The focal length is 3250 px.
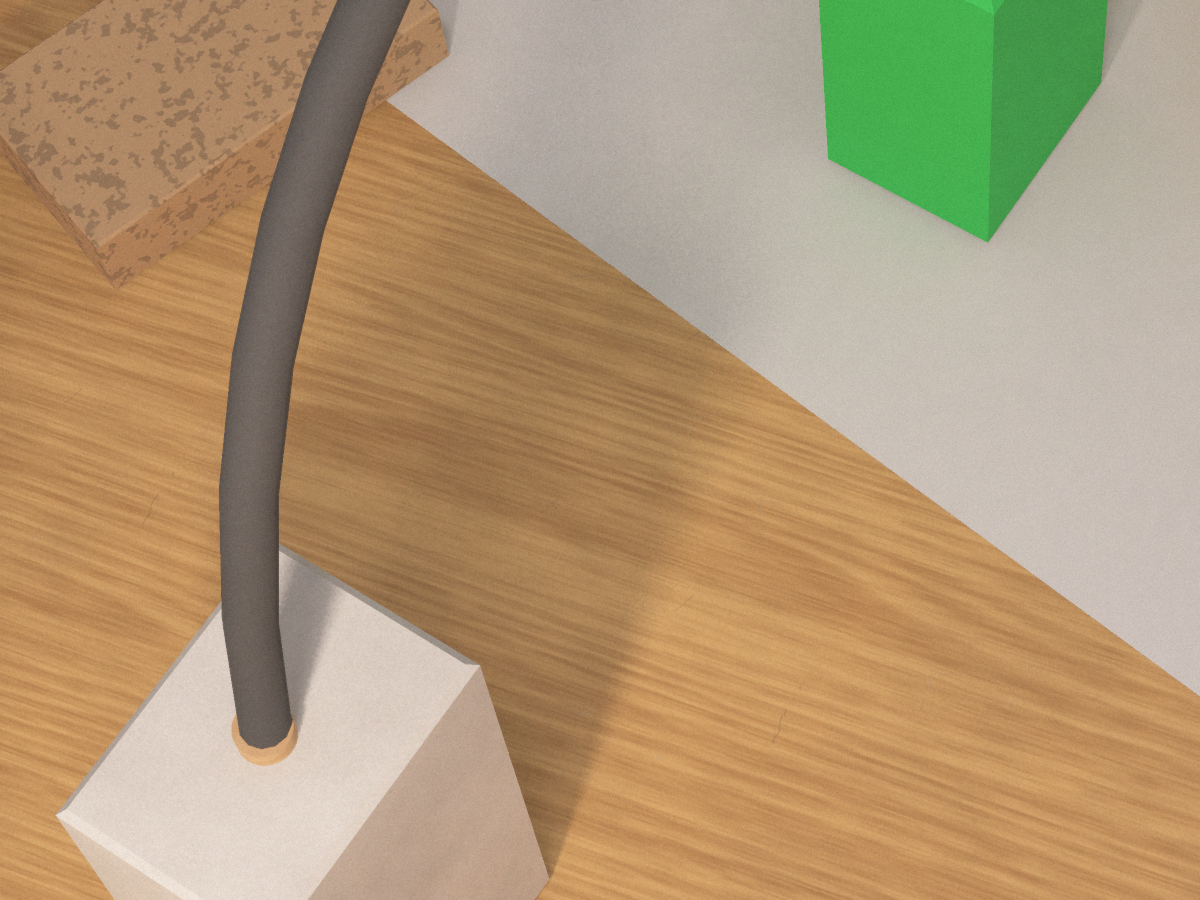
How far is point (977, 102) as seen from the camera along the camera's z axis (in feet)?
2.660

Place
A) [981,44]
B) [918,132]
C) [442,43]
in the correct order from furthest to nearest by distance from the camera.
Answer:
[442,43] > [918,132] > [981,44]

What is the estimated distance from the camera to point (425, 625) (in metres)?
0.836

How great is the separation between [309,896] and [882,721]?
0.202 metres

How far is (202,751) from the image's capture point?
0.674 m

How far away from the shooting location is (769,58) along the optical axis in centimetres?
90.3

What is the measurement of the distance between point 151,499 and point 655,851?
16.8cm

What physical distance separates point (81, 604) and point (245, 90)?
5.84 inches

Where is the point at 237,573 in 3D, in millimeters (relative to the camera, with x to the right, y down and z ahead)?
(-69, 24, 621)

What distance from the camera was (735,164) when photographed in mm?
889

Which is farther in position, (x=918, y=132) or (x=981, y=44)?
(x=918, y=132)

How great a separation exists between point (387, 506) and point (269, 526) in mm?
240

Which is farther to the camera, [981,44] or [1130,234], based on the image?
[1130,234]

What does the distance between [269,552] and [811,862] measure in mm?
228

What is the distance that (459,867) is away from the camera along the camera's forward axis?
0.734 m

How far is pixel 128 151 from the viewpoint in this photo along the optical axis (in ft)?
2.888

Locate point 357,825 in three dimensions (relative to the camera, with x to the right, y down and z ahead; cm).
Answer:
(-5.0, 7.7, 66.5)

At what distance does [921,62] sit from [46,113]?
0.800ft

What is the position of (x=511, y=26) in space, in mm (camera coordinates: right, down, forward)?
(-25, -119, 916)

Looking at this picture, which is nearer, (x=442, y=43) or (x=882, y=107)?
(x=882, y=107)

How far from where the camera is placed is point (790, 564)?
0.834 metres

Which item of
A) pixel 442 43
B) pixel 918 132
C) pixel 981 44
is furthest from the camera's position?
pixel 442 43

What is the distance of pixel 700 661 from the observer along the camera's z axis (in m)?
0.824
